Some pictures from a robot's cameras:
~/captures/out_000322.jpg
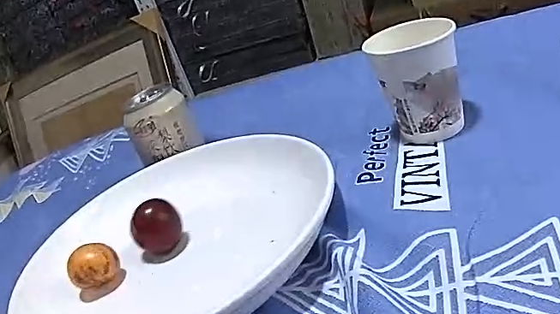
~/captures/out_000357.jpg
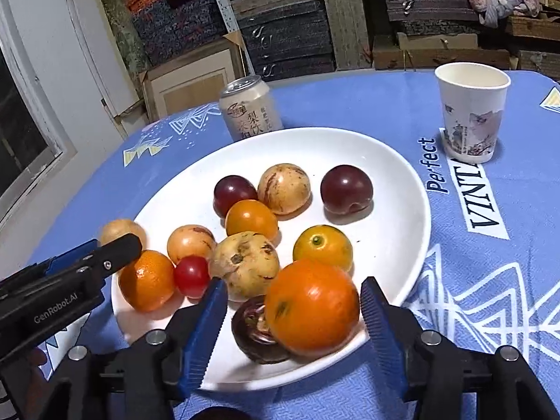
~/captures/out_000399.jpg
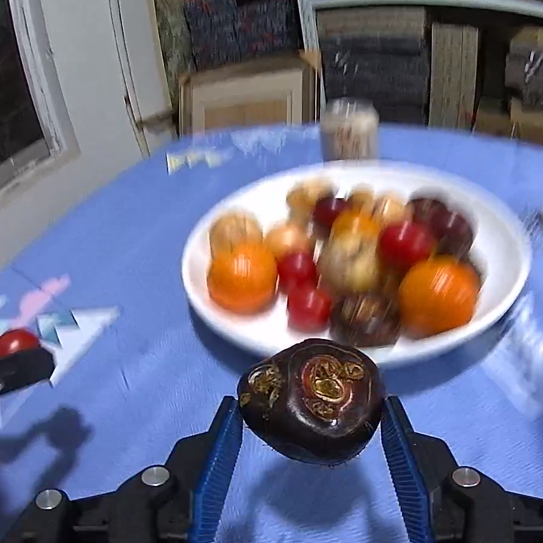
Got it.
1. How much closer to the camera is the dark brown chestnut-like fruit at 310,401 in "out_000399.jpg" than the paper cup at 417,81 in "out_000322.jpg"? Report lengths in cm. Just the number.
26.9
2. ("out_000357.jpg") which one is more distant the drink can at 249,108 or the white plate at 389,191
drink can
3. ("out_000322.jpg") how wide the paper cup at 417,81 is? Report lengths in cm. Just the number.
6.0
